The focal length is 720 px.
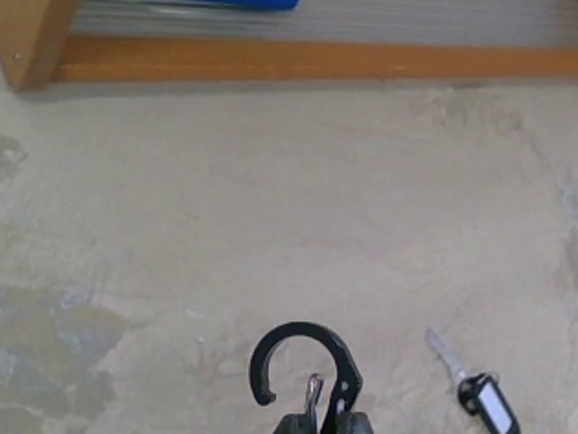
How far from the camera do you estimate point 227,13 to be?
1.304 ft

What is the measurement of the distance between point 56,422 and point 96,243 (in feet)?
0.255

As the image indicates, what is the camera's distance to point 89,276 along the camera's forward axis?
0.309 m

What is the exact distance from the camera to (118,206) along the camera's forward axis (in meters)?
0.329

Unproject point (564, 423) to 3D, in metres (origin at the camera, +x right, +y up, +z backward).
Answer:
(0.166, -0.124, -0.406)

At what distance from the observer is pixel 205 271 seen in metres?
0.336

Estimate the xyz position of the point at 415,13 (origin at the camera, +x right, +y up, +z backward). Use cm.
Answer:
(8.3, 13.2, -48.2)

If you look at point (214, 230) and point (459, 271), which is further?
point (459, 271)

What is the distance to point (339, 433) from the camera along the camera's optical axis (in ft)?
0.403

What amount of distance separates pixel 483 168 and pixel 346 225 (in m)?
0.126

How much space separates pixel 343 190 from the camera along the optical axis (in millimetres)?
397

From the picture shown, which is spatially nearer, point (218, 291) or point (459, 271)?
point (218, 291)

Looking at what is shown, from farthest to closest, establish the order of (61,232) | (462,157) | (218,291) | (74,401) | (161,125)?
(462,157), (161,125), (218,291), (61,232), (74,401)

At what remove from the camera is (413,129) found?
1.456 feet

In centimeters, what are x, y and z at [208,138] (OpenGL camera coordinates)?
(-3.9, 3.8, -36.8)

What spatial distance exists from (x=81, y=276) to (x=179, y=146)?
0.276ft

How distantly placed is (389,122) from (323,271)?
117 millimetres

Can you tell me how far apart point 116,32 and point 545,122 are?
1.025ft

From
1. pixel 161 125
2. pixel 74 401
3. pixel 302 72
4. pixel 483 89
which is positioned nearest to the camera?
pixel 74 401

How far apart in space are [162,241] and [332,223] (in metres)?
0.095

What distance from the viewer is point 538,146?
0.501 meters

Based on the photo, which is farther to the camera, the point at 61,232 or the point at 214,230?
the point at 214,230

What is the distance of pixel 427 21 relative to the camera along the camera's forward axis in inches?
19.15
